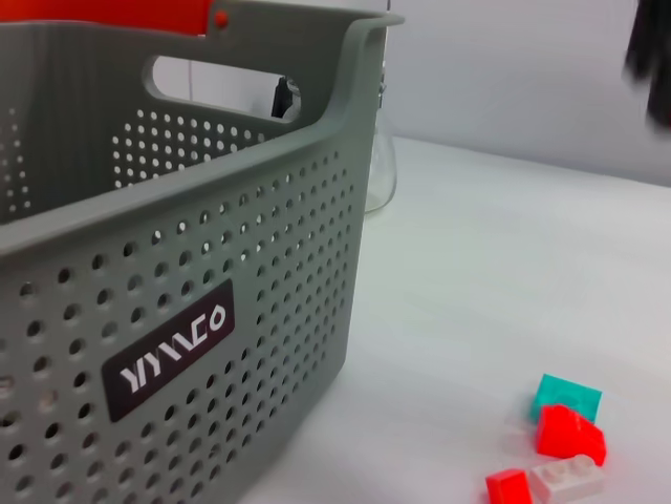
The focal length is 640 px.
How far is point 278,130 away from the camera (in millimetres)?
369

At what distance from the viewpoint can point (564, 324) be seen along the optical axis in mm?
435

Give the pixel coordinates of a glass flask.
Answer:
(380, 158)

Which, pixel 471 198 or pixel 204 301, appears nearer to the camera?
pixel 204 301

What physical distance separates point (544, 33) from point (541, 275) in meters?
0.397

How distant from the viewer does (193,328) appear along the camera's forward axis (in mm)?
206

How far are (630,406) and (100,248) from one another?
309 millimetres

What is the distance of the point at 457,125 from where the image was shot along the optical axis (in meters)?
0.854

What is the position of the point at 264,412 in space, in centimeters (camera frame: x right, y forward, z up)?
(-2.6, 26.7, -6.5)

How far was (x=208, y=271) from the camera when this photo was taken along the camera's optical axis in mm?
208

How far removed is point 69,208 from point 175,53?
260 millimetres

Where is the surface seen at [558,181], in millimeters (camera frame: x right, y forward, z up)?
(263, 737, 87)

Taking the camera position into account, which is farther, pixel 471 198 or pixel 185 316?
pixel 471 198

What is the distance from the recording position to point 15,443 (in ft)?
0.515

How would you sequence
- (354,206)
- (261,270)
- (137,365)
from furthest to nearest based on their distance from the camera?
(354,206), (261,270), (137,365)

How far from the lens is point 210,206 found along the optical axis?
19.7cm

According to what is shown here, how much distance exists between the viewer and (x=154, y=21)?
0.384 metres

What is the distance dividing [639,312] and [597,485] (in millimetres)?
201
